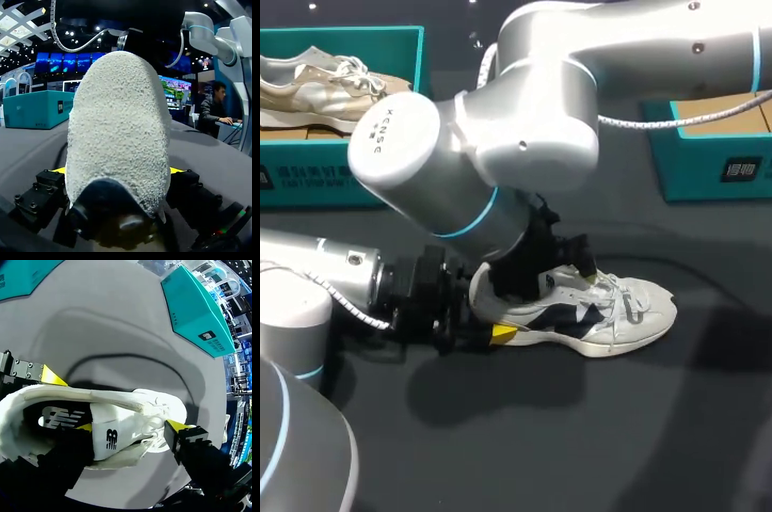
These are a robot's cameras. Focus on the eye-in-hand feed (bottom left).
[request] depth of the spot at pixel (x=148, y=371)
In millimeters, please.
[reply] 231 mm
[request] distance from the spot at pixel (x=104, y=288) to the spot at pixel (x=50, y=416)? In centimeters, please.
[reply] 29.5 cm
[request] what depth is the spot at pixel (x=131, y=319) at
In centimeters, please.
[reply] 22.3 cm
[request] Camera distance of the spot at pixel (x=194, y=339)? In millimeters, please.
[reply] 308 mm
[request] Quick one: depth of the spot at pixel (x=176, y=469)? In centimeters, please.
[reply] 25.6 cm
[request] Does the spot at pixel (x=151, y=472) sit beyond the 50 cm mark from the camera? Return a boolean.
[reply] False
